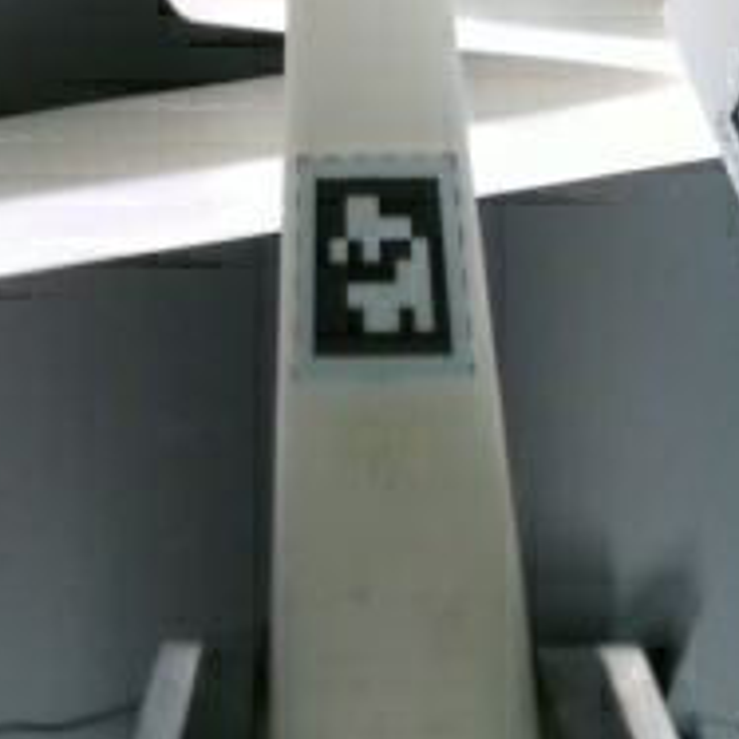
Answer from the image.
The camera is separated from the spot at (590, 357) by 33.9 centimetres.
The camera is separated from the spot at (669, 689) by 52.8 centimetres.
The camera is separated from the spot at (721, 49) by 19.0 centimetres.
